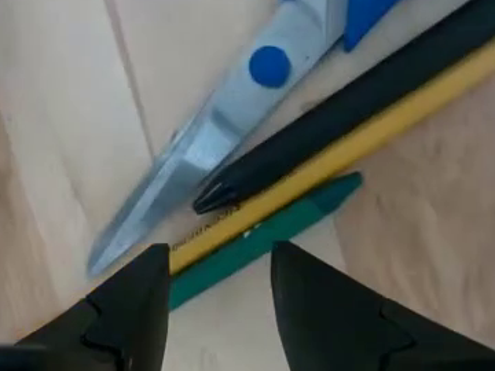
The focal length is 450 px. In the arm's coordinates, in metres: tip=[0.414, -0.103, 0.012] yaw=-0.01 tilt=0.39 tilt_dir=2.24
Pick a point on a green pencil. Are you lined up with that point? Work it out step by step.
Green pencil: at (321, 202)
Going straight down, the gripper lands at: (231, 254)
Offset right in the picture ≈ 0.023 m
Offset up in the picture ≈ 0.015 m
Picture right, in the arm's axes = (cos(yaw), sin(yaw)) = (cos(-0.01), sin(-0.01)) = (1.000, -0.010)
Picture up, in the arm's axes = (-sin(yaw), cos(yaw)) = (0.010, 1.000)
Move = offset right × picture right + offset up × picture up = 0.023 × (1.000, -0.010) + 0.015 × (0.010, 1.000) = (0.023, 0.015) m
Goal = tip + move = (0.414, -0.103) + (0.023, 0.015) = (0.437, -0.088) m
Distance to move = √(0.023² + 0.015²) = 0.027 m
Lined up (within 0.02 m)? 0.027 ≥ 0.02, so no
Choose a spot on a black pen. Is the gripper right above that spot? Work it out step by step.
Black pen: at (470, 32)
Going straight down, the gripper lands at: (231, 254)
Offset right in the picture ≈ 0.055 m
Offset up in the picture ≈ 0.056 m
Picture right, in the arm's axes = (cos(yaw), sin(yaw)) = (cos(-0.01), sin(-0.01)) = (1.000, -0.010)
Picture up, in the arm's axes = (-sin(yaw), cos(yaw)) = (0.010, 1.000)
Move = offset right × picture right + offset up × picture up = 0.055 × (1.000, -0.010) + 0.056 × (0.010, 1.000) = (0.056, 0.055) m
Goal = tip + move = (0.414, -0.103) + (0.056, 0.055) = (0.470, -0.048) m
Distance to move = √(0.056² + 0.055²) = 0.078 m
Lined up (within 0.02 m)? 0.078 ≥ 0.02, so no
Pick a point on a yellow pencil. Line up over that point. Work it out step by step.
Yellow pencil: at (446, 87)
Going straight down, the gripper lands at: (231, 254)
Offset right in the picture ≈ 0.051 m
Offset up in the picture ≈ 0.044 m
Picture right, in the arm's axes = (cos(yaw), sin(yaw)) = (cos(-0.01), sin(-0.01)) = (1.000, -0.010)
Picture up, in the arm's axes = (-sin(yaw), cos(yaw)) = (0.010, 1.000)
Move = offset right × picture right + offset up × picture up = 0.051 × (1.000, -0.010) + 0.044 × (0.010, 1.000) = (0.051, 0.043) m
Goal = tip + move = (0.414, -0.103) + (0.051, 0.043) = (0.465, -0.060) m
Distance to move = √(0.051² + 0.043²) = 0.067 m
Lined up before moving (within 0.02 m)? 0.067 ≥ 0.02, so no
